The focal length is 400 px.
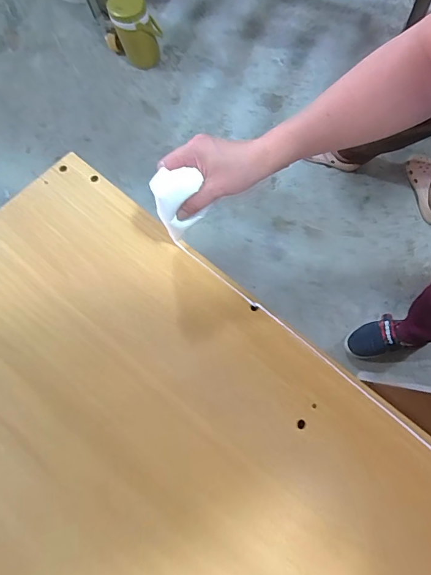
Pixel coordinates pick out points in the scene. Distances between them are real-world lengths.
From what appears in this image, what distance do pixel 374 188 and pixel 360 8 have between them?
834 millimetres

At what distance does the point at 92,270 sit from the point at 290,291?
0.755 meters

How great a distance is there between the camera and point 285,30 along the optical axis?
55.02 inches

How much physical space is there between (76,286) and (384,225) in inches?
39.18

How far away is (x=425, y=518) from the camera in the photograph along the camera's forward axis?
41.0cm

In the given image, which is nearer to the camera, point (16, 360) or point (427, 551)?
point (427, 551)

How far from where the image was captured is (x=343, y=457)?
43.2cm

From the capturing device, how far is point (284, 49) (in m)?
1.375

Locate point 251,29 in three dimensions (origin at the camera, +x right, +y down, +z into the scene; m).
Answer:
(0.143, -1.016, 1.418)

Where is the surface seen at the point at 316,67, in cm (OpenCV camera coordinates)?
(38.3, -83.8, 135.3)

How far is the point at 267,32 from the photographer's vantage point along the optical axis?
1402 mm

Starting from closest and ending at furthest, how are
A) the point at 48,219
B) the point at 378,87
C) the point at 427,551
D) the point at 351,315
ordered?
the point at 378,87 < the point at 427,551 < the point at 48,219 < the point at 351,315

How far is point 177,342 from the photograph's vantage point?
0.475 meters

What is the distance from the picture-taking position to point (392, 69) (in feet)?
1.052

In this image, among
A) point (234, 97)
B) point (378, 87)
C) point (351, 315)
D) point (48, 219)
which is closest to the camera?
point (378, 87)

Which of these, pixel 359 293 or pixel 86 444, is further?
pixel 359 293

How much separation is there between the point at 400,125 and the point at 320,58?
4.102 feet

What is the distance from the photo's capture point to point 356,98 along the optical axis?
1.138 feet

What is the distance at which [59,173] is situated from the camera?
1.794 ft

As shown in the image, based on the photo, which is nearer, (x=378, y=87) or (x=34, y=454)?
(x=378, y=87)

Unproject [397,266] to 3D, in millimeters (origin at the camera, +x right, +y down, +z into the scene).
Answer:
(573, -68, 1165)

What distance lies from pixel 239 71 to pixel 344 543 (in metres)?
1.415

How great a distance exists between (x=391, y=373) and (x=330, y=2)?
1454 mm
